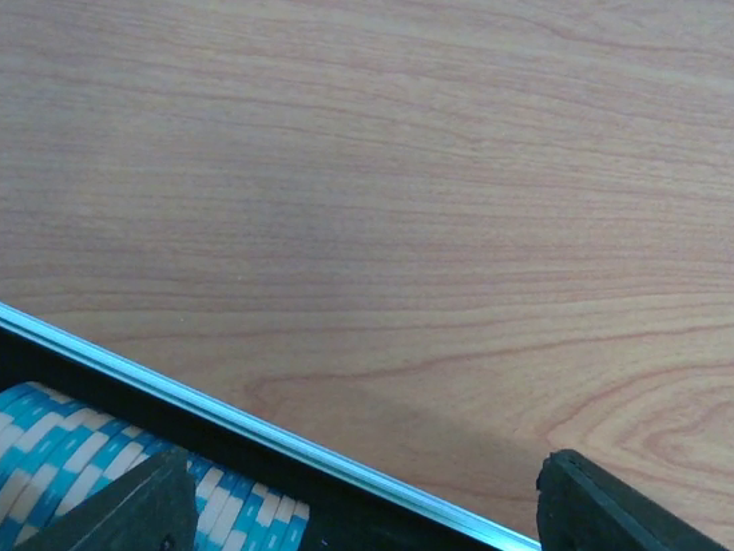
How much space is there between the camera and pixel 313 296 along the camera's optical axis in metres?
0.160

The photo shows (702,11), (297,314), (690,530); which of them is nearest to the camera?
(690,530)

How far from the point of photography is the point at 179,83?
0.176 metres

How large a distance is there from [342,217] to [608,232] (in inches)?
3.71

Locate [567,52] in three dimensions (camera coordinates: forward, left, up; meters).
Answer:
(0.209, -0.079, 0.088)

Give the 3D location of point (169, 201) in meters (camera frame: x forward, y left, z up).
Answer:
(0.162, 0.061, 0.023)

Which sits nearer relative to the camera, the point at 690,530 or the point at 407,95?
the point at 690,530

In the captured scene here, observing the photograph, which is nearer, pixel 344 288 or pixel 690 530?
pixel 690 530

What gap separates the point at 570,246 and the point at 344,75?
99 millimetres

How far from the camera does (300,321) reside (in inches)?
6.16

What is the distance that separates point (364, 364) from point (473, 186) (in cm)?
7.3

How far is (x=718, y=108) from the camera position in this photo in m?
0.212

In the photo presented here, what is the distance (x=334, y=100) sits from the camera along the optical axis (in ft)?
0.603

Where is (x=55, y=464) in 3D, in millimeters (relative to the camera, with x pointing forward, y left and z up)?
(96, 59, -36)

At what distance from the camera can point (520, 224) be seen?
180 mm

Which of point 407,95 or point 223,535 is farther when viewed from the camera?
point 407,95

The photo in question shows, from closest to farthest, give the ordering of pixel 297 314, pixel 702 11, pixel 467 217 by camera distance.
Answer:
pixel 297 314 < pixel 467 217 < pixel 702 11

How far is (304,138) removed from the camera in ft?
0.580

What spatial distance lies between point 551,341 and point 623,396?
2.9 cm

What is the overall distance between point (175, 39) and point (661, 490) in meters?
0.216

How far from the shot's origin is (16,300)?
14.5 cm

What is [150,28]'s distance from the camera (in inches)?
7.13

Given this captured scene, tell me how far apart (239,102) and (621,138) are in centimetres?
14.1
